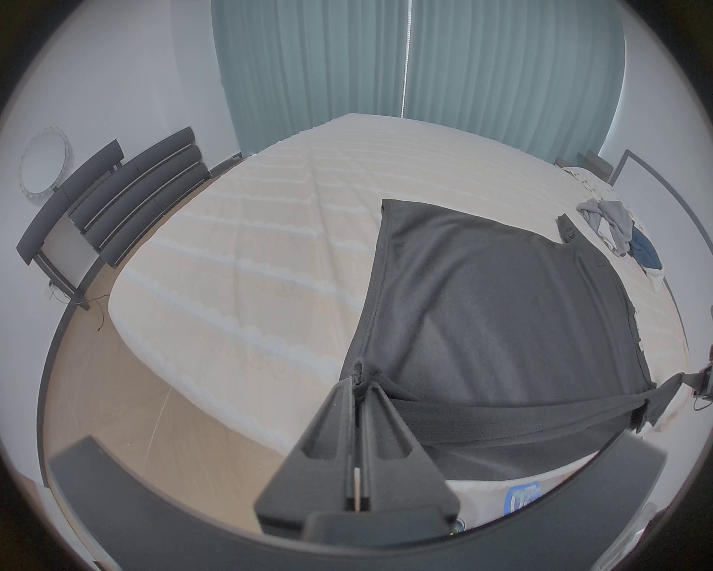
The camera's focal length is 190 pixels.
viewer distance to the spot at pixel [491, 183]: 39.1 cm.
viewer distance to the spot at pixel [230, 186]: 35.7 cm.
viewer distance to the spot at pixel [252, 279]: 21.1 cm.
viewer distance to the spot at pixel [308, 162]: 41.6 cm.
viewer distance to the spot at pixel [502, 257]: 23.3 cm.
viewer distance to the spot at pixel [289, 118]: 132.2 cm.
